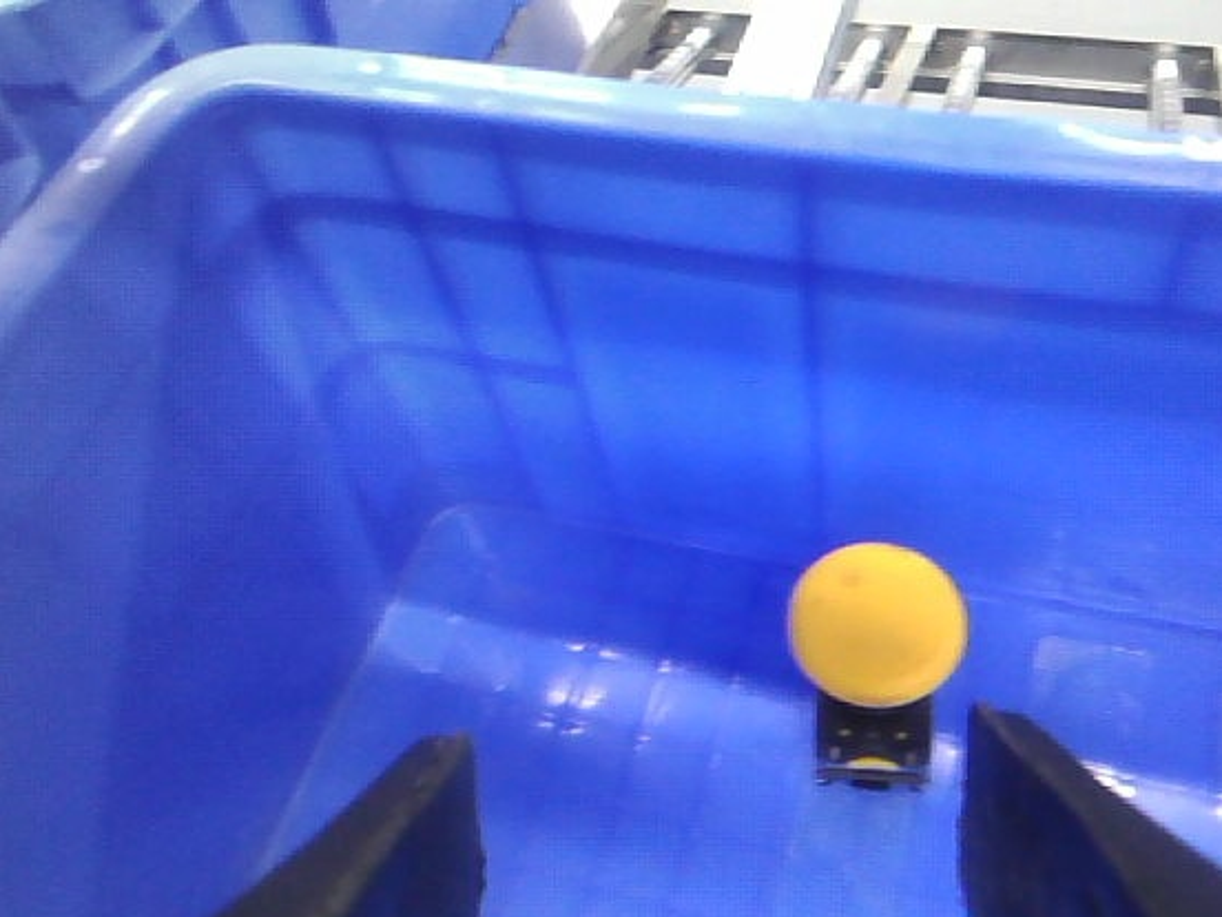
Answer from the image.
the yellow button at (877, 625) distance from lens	238 millimetres.
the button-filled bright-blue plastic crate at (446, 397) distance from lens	308 millimetres.
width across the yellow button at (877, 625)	38 millimetres.
